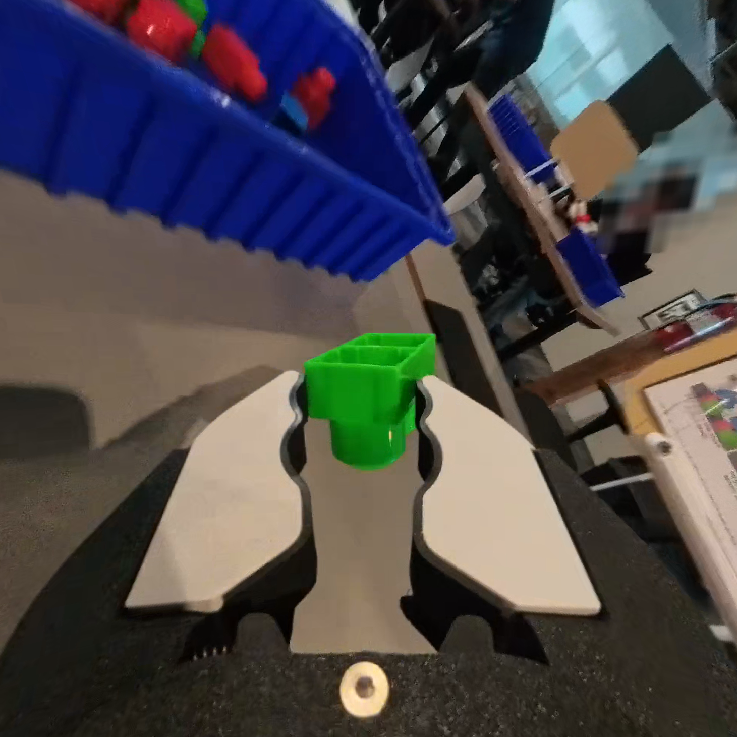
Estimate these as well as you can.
A string stretched from the grey table at pixel (38, 291) to the blue bin at pixel (143, 134) would measure 3.9 inches.
Measured from the camera, the closer of the surface at (573, 339) and the grey table at pixel (38, 291) is the grey table at pixel (38, 291).
The 3D distance between the surface at (573, 339) and the green block at pixel (367, 396) comes to 158.9 inches.
The segment joining the surface at (17, 504) and the surface at (722, 60) has a length of 190.9 inches.
From the camera, the blue bin at pixel (143, 134) is more distant than the surface at (17, 504) by 2.7 inches.
In this image, the depth of the green block at pixel (367, 396) is roughly 4.9 inches.
When the surface at (435, 166) and the surface at (374, 45) are compared by distance to the camera, the closer is the surface at (435, 166).
Of the surface at (663, 534) and the surface at (400, 182), the camera is closer to the surface at (400, 182).
